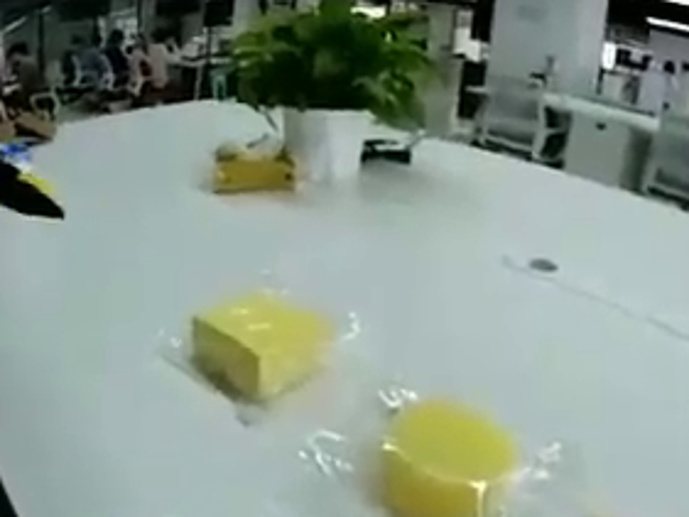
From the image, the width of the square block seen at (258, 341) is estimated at 9.6 cm.
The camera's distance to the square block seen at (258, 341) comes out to 36.4 cm.
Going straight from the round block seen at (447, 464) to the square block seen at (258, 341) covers 16.4 cm.
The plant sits 73.4 cm from the camera.
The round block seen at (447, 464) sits 27.4 cm from the camera.
